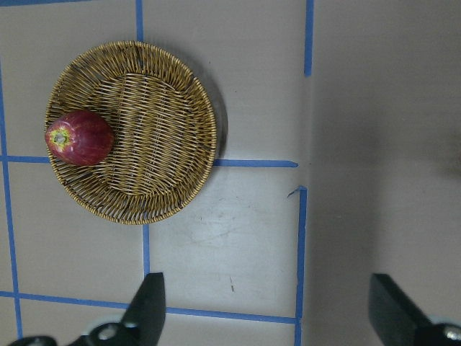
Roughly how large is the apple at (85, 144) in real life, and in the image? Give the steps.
Physical size: about 7.6 cm
Edges: (59, 117), (101, 160)
Size in pixels = sqrt((101 - 59)^2 + (160 - 117)^2) = 60 px
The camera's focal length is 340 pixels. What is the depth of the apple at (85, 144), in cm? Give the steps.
Depth = focal length * physical size / size in pixels = 340 * 7.6 / 60 = 43.1 cm
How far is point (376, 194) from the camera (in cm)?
46.6
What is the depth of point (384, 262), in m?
0.478
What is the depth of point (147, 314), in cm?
11.5
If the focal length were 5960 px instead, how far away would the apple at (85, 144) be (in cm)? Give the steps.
Depth = focal length * physical size / size in pixels = 5960 * 7.6 / 60 = 754.9 cm
